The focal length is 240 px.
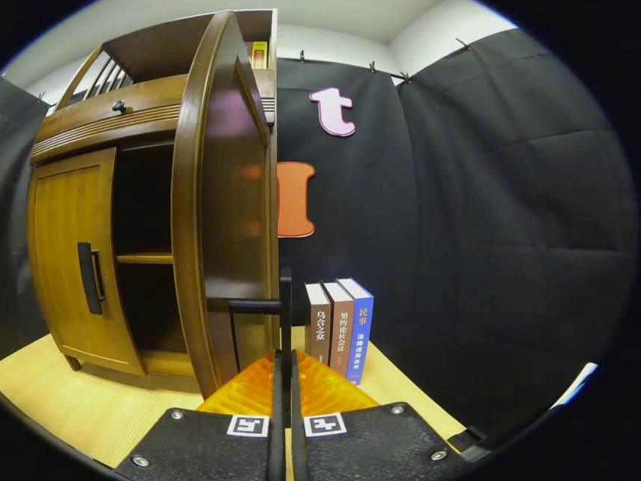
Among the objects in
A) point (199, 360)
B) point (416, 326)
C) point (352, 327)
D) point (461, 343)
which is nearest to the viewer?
point (199, 360)

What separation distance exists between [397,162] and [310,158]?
0.394 meters

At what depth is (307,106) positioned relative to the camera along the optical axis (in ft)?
2.875

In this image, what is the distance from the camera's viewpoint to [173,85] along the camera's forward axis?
285 millimetres

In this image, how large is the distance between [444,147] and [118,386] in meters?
1.453

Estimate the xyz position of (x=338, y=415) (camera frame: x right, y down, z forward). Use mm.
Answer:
(10, 71, 64)

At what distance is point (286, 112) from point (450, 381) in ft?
4.642

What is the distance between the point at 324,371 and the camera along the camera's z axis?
0.354 ft

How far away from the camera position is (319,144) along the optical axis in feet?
2.931

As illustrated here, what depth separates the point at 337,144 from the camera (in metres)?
0.914

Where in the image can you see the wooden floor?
(97, 405)

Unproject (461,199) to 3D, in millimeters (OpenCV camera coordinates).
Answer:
(562, -177, 809)

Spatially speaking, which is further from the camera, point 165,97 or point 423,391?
point 423,391

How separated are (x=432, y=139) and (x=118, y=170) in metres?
1.144

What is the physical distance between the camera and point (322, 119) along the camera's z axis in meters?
0.888

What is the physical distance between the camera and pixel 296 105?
2.838ft

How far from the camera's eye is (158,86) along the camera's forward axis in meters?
0.276

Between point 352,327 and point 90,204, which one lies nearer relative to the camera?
point 90,204
